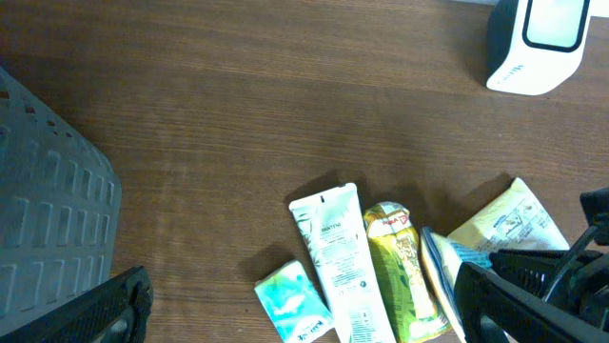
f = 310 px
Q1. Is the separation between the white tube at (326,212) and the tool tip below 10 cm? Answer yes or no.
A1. no

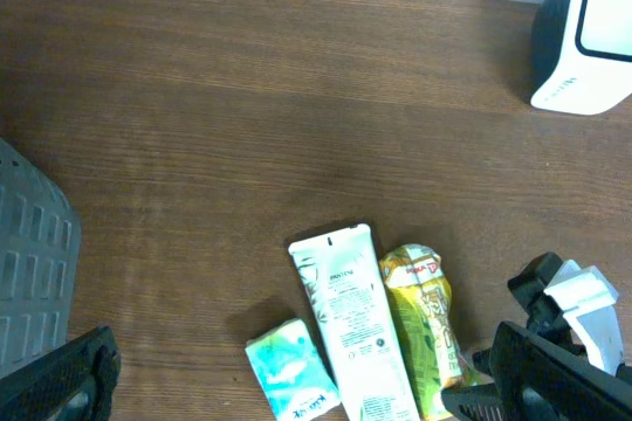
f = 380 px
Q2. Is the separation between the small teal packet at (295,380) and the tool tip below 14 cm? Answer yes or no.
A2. no

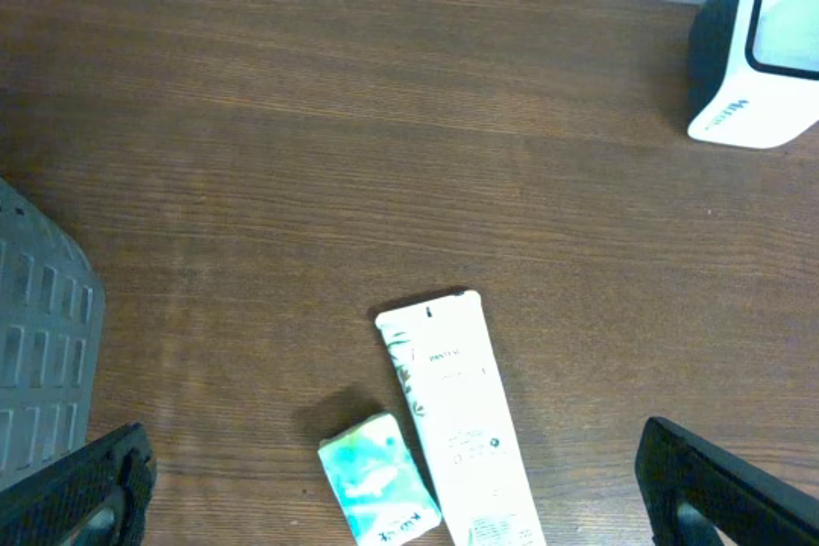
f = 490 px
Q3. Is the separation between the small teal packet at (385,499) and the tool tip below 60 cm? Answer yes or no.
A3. yes

